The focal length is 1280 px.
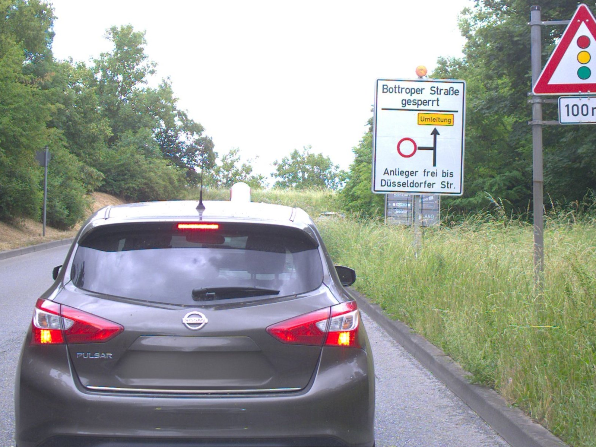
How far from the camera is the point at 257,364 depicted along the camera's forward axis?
5818 mm

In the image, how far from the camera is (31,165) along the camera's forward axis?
3828cm

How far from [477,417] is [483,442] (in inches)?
41.5

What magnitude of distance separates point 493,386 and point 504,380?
0.16 metres

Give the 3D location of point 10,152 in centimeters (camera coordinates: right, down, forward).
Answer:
(-748, -185, 3316)

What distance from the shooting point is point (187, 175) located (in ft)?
247

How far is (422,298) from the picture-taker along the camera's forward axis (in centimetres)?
1468

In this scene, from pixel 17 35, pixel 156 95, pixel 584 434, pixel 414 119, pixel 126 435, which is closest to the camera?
pixel 126 435

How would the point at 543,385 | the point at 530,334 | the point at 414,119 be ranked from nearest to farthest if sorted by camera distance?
the point at 543,385
the point at 530,334
the point at 414,119

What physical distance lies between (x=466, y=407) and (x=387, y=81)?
13.1m

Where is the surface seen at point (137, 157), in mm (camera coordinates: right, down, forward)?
(-9029, -3711, 71456)

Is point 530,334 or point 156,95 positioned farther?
point 156,95

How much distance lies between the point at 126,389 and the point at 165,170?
6637cm

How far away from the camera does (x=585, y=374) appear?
7.98 metres

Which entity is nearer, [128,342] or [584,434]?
[128,342]

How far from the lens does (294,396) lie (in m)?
5.83

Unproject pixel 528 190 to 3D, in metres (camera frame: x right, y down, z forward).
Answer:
(6.85, -0.99, 38.16)

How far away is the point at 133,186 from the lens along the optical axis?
71191 millimetres

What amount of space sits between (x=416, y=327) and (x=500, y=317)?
14.7 feet

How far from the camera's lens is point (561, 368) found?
8207 mm

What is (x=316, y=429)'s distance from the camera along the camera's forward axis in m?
5.87

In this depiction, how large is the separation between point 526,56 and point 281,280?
86.7ft

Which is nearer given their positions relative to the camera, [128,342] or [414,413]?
[128,342]
